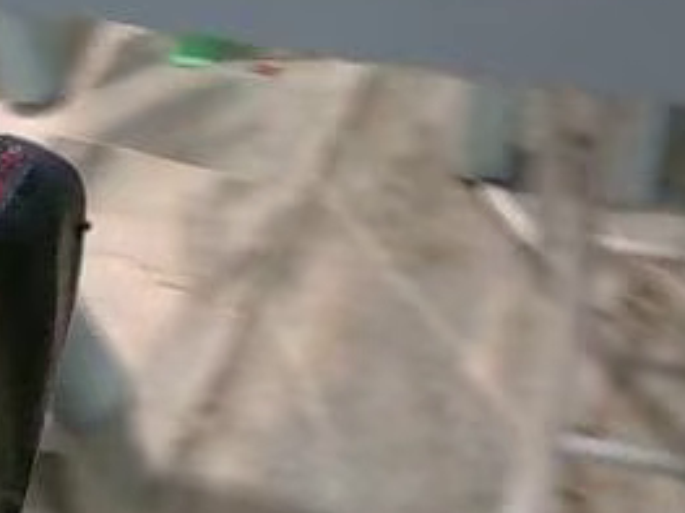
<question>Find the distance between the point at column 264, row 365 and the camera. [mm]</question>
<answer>1074 millimetres</answer>
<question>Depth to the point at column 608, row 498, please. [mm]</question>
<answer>952 millimetres</answer>
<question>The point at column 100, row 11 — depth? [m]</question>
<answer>0.265 metres</answer>
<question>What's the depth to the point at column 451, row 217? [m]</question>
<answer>1.201 metres</answer>
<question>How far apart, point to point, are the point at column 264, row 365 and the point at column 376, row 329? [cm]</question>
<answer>12.1 centimetres</answer>
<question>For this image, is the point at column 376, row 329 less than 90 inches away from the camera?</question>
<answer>yes</answer>
